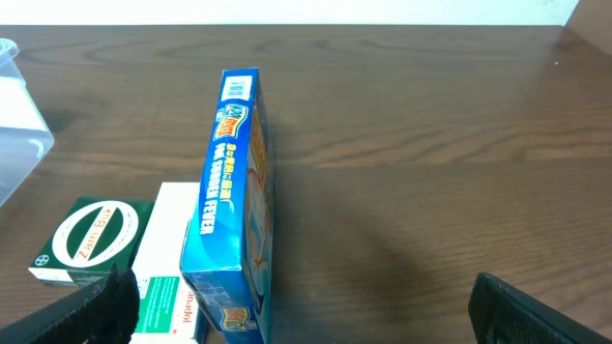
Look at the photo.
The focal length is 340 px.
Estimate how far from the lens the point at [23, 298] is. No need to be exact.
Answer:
22 centimeters
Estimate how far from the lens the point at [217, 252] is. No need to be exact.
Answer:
14 centimeters
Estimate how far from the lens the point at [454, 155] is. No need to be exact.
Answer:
35 centimeters
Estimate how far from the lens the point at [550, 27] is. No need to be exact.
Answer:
61 centimeters
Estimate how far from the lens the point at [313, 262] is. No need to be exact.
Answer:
25 centimeters
